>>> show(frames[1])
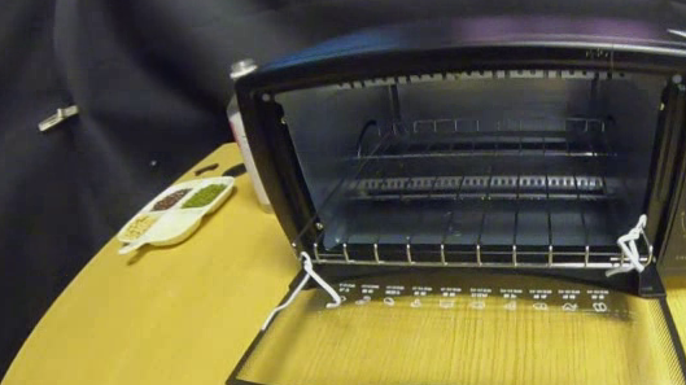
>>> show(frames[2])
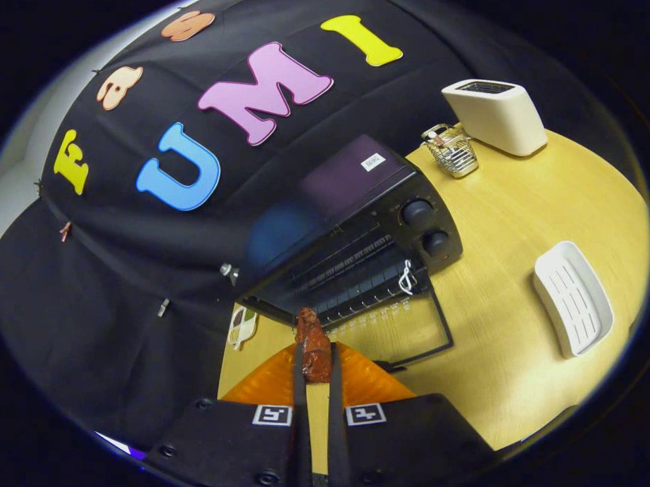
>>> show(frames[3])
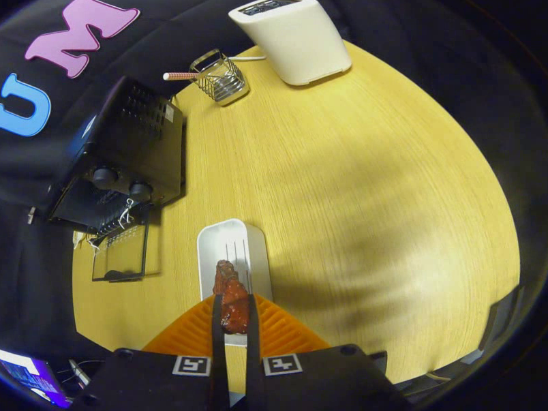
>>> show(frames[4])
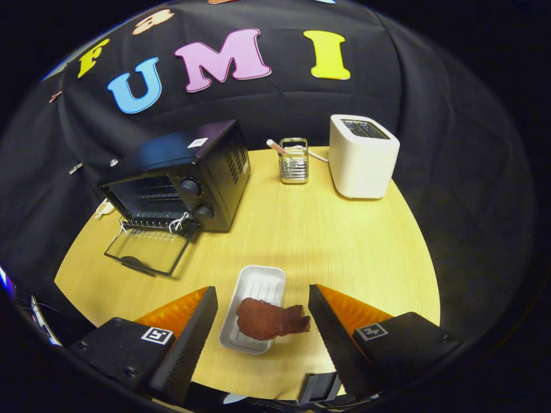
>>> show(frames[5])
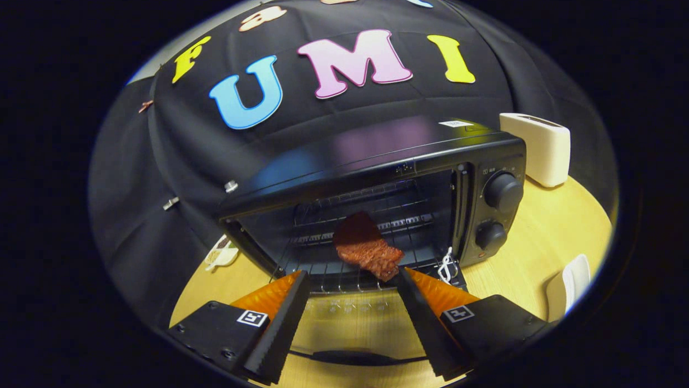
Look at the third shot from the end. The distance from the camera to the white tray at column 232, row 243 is twenty-five centimetres.
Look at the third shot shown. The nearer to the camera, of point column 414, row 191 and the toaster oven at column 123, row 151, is point column 414, row 191.
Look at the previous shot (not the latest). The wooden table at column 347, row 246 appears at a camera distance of thirty centimetres.
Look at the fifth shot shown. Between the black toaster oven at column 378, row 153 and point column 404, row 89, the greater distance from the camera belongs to point column 404, row 89.
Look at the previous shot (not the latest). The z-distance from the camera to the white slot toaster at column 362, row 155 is thirty-one centimetres.
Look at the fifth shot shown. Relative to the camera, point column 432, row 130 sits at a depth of sixteen centimetres.
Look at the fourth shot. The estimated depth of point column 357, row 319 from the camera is eight centimetres.
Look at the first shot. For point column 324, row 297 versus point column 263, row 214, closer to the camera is point column 324, row 297.
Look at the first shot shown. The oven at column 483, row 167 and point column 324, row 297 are nineteen centimetres apart.
